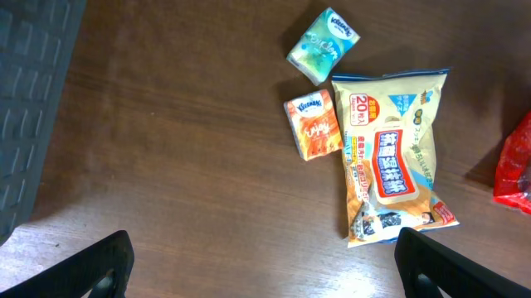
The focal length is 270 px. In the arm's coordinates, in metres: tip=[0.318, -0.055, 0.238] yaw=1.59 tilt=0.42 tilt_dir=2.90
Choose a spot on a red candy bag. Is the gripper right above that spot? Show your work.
Red candy bag: at (513, 170)
Going straight down, the gripper lands at: (243, 165)
Offset right in the picture ≈ 0.359 m
Offset up in the picture ≈ -0.005 m
Picture right, in the arm's axes = (cos(yaw), sin(yaw)) = (cos(1.59), sin(1.59)) = (-0.019, 1.000)
Picture up, in the arm's axes = (-sin(yaw), cos(yaw)) = (-1.000, -0.019)
Move = offset right · picture right + offset up · picture up = 0.359 · (-0.019, 1.000) + (-0.005) · (-1.000, -0.019) = (-0.002, 0.359) m
Goal = tip + move = (0.318, -0.055) + (-0.002, 0.359) = (0.316, 0.304) m
Length of the move = √((-0.002)² + 0.359²) = 0.359 m
Lined up (within 0.02 m)? 0.359 ≥ 0.02, so no
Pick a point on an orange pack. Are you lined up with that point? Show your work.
Orange pack: at (310, 112)
Going straight down, the gripper lands at: (243, 165)
Offset right in the picture ≈ 0.075 m
Offset up in the picture ≈ 0.066 m
Picture right, in the arm's axes = (cos(yaw), sin(yaw)) = (cos(1.59), sin(1.59)) = (-0.019, 1.000)
Picture up, in the arm's axes = (-sin(yaw), cos(yaw)) = (-1.000, -0.019)
Move = offset right · picture right + offset up · picture up = 0.075 · (-0.019, 1.000) + 0.066 · (-1.000, -0.019) = (-0.067, 0.074) m
Goal = tip + move = (0.318, -0.055) + (-0.067, 0.074) = (0.251, 0.019) m
Length of the move = √((-0.067)² + 0.074²) = 0.100 m
Lined up (within 0.02 m)? 0.100 ≥ 0.02, so no
